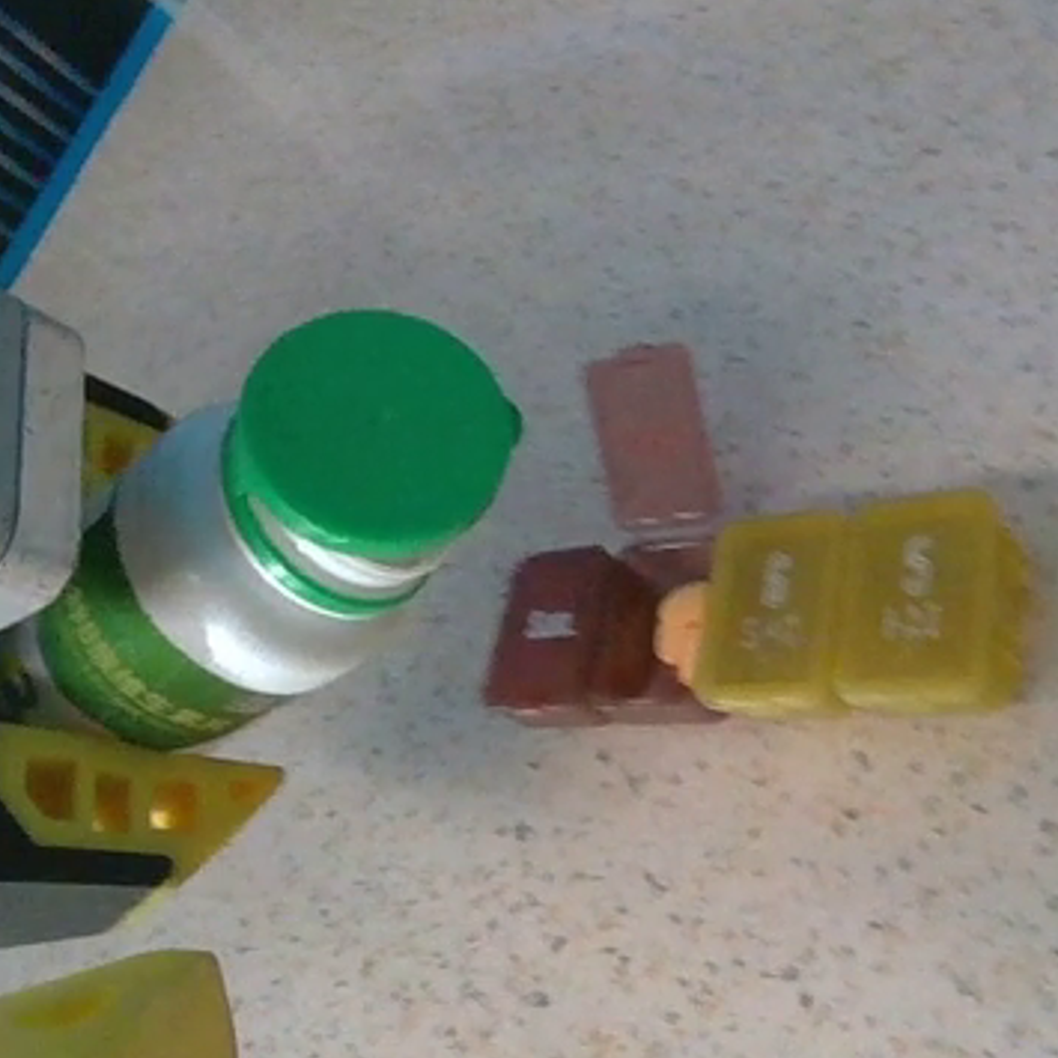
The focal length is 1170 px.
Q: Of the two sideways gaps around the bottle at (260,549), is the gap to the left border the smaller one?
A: yes
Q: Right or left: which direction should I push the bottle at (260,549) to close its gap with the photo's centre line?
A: right
